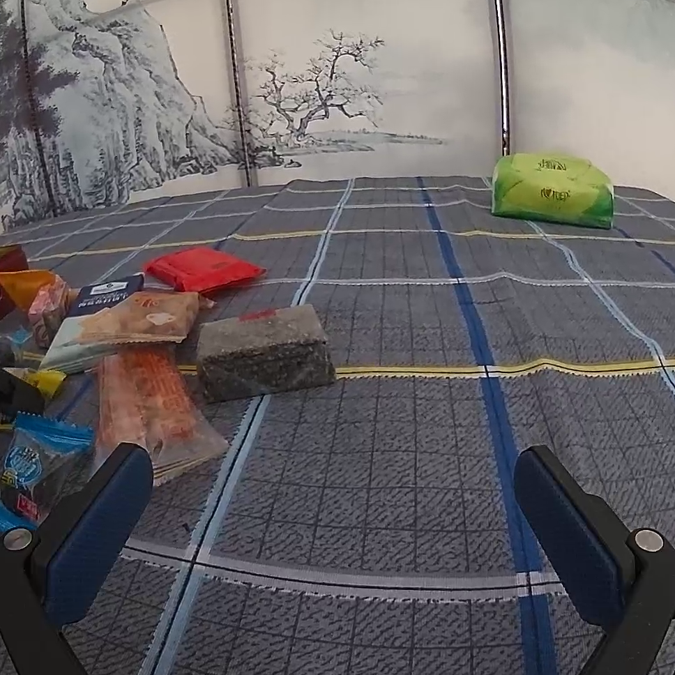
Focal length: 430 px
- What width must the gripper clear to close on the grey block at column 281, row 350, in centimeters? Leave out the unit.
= 3.6
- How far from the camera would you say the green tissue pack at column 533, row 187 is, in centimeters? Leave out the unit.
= 39.0
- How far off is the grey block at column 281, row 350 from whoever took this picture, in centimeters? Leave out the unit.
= 18.6
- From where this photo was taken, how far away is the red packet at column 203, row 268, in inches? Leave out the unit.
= 12.3
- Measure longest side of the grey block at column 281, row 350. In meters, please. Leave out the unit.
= 0.058
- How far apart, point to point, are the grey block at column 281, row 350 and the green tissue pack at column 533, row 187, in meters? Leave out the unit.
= 0.340
